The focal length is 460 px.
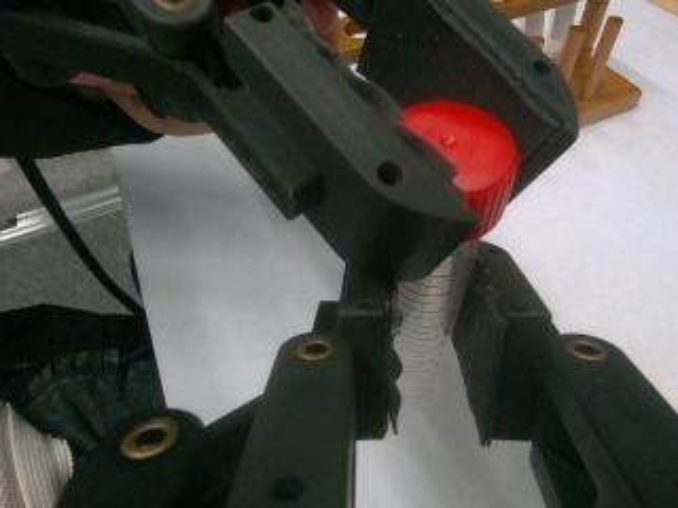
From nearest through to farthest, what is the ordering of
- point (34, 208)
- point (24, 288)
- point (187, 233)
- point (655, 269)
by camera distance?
point (655, 269)
point (187, 233)
point (24, 288)
point (34, 208)

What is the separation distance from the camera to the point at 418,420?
203 mm

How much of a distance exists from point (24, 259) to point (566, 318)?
1316mm

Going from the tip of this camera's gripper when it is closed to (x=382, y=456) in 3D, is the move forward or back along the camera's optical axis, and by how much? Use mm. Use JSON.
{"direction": "forward", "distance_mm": 84}

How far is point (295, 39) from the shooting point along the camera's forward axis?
0.293 ft

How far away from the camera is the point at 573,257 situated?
248mm

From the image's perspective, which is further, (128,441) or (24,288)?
(24,288)

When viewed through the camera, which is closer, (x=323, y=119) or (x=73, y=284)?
(x=323, y=119)

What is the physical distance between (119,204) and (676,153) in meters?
1.290

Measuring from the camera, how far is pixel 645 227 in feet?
0.839

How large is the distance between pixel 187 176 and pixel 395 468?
22.9cm

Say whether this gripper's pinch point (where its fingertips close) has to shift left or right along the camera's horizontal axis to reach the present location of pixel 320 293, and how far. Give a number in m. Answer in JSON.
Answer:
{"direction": "left", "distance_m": 0.028}

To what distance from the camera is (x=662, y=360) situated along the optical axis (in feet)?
0.676

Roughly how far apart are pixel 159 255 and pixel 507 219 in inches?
8.14

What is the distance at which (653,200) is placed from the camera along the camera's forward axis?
26.8cm

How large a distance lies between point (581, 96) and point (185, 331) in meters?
0.297

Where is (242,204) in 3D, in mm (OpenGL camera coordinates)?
(-60, 32, -299)

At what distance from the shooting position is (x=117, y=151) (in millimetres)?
345

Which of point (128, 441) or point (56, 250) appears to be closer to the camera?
point (128, 441)

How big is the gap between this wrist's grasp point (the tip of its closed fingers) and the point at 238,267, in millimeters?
173

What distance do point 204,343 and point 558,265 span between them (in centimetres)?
19.3

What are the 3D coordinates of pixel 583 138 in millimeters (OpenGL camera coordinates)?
(171, 81, -308)

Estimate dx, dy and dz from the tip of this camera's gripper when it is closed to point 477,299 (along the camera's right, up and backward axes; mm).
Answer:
(7, -2, 29)

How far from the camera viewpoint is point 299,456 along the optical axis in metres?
0.050

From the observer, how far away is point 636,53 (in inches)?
14.45

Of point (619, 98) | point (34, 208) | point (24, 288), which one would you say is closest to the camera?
point (619, 98)

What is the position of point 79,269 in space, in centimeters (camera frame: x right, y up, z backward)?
(-62.4, -3.8, -116.6)
